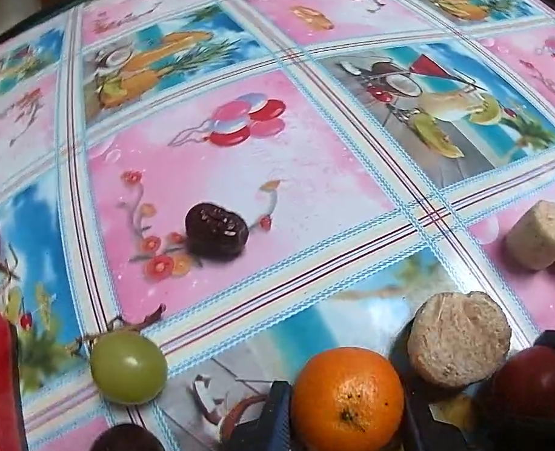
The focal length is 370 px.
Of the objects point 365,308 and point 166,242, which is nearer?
point 365,308

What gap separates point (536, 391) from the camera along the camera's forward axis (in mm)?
89

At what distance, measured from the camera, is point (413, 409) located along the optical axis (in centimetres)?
9.0

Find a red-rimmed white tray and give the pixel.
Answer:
(12, 408)

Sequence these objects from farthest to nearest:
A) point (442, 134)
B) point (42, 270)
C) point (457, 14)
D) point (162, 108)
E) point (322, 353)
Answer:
1. point (457, 14)
2. point (162, 108)
3. point (442, 134)
4. point (42, 270)
5. point (322, 353)

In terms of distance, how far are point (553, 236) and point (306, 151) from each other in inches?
4.66

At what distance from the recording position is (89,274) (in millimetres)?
152

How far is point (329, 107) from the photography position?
0.199 metres

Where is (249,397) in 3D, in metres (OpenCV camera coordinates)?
(-0.011, 0.059, 0.120)

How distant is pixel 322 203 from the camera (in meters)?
0.163

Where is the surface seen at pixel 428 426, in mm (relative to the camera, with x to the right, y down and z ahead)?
(38, 52, 81)

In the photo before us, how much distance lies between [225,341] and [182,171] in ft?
0.288

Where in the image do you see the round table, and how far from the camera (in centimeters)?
(291, 146), 18.2 centimeters

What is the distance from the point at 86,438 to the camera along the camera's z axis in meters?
0.114

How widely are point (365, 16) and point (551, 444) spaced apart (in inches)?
12.11

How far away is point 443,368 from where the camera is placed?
0.096 metres

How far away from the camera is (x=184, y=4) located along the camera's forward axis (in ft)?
0.998

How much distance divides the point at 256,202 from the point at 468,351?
0.348 feet

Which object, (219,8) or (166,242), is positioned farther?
(219,8)
